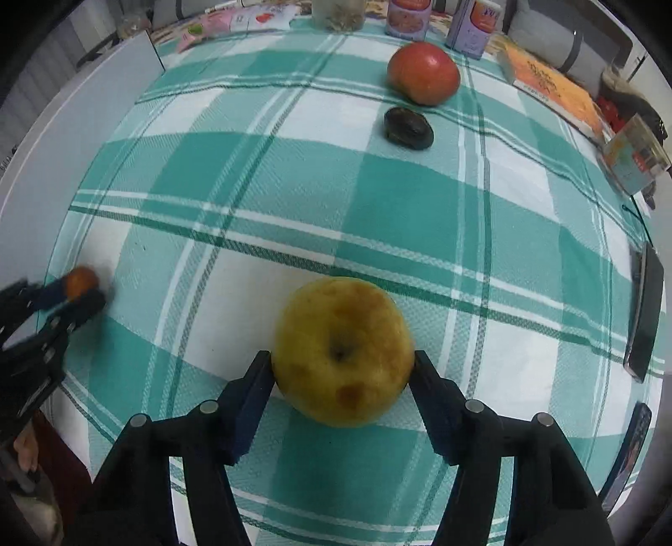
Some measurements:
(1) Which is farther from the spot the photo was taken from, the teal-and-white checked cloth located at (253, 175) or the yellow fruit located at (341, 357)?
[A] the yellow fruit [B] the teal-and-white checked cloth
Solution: [B] the teal-and-white checked cloth
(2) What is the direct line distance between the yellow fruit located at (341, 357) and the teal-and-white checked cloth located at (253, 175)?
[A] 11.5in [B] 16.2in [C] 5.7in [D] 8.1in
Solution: [C] 5.7in
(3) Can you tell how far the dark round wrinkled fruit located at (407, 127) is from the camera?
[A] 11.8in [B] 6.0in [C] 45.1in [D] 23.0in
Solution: [B] 6.0in
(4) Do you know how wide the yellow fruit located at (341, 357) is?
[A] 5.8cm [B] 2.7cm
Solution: [A] 5.8cm
